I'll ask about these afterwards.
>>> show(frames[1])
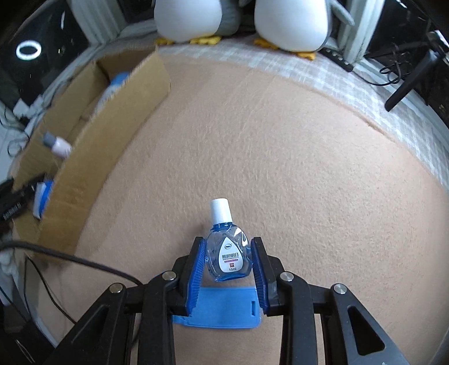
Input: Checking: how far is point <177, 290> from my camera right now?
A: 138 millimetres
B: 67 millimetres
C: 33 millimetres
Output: B
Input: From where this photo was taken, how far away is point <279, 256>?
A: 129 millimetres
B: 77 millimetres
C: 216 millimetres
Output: A
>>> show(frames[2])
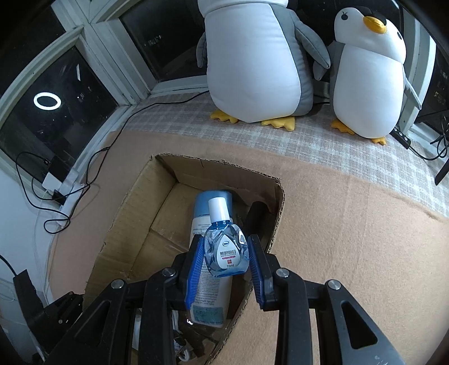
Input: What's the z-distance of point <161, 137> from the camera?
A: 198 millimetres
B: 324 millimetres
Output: B
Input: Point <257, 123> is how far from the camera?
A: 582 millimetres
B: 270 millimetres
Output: B
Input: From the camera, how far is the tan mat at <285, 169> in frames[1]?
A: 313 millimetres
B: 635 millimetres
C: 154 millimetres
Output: C
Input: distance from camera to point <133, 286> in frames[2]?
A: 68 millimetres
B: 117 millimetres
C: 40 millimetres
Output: A
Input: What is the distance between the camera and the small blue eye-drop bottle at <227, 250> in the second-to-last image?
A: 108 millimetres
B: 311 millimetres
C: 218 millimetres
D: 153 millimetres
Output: A
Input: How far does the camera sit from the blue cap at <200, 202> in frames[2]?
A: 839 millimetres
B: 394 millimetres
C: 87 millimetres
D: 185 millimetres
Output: D
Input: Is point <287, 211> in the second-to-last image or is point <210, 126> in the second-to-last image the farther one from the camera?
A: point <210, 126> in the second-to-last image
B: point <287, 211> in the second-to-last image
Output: A
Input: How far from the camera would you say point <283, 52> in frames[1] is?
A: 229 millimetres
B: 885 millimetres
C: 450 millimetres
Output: A
